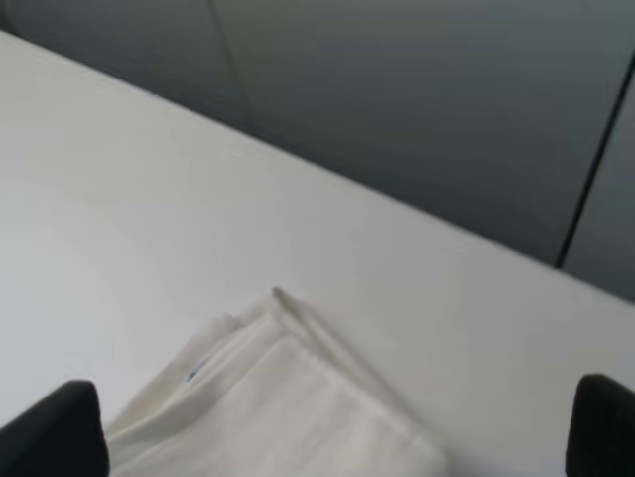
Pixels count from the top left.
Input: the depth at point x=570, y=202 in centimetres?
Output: 54.3 cm
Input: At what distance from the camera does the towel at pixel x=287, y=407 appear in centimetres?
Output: 33.0 cm
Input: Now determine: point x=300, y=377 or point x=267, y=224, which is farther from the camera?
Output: point x=267, y=224
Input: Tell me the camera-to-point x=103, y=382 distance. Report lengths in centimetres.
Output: 39.2 cm
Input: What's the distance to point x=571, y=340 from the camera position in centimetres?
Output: 34.6 cm
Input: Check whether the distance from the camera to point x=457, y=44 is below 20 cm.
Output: no
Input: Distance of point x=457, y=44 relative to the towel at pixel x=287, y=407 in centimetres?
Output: 30.8 cm
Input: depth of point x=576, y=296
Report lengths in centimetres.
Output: 35.6 cm
